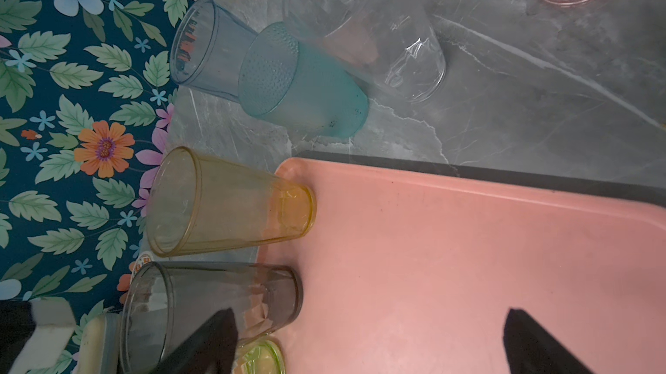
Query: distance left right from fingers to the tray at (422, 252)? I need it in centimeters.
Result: Right: 5.2 centimeters.
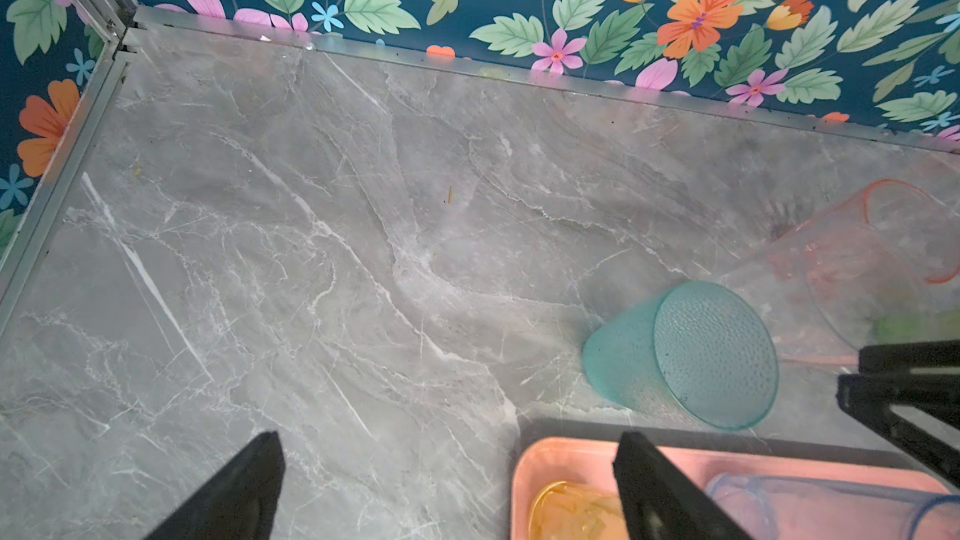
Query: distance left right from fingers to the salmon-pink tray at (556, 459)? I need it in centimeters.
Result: Right: 8.2 centimeters.
